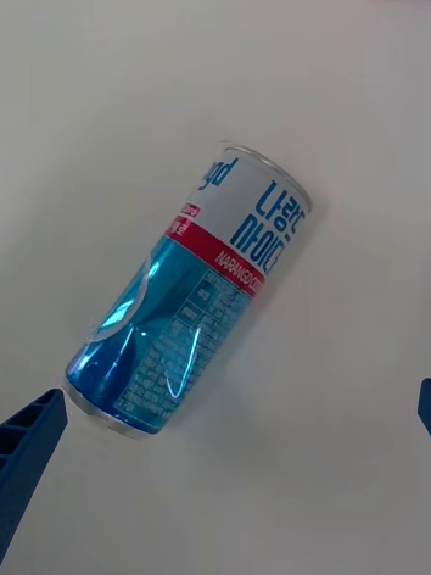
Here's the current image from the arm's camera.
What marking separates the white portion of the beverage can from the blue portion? A red band with white lettering
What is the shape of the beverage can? Cylindrical
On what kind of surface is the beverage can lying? The can is lying on a plain, smooth, whitish surface.
Under 80 mm from the camera, the can @ (190, 286)? Format: JSON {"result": false}
